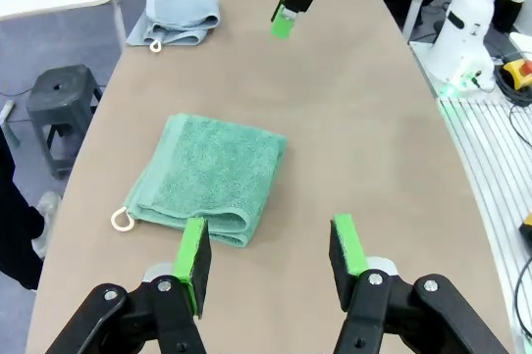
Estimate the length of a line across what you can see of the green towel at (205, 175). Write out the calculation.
True size ≈ 17.5 cm
Edge pixels: (150, 160), (269, 193)
Size in the image = √((269 − 150)² + (193 − 160)²) = 123 px
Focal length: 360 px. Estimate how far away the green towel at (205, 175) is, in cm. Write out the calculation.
Distance = focal length × true size ÷ size in the image = 360 × 17.5 ÷ 123 = 51.2 cm
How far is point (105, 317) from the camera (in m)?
0.082
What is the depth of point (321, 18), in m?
0.776
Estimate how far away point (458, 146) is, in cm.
73.0
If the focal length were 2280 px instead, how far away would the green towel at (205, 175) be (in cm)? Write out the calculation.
Distance = focal length × true size ÷ size in the image = 2280 × 17.5 ÷ 123 = 324.4 cm
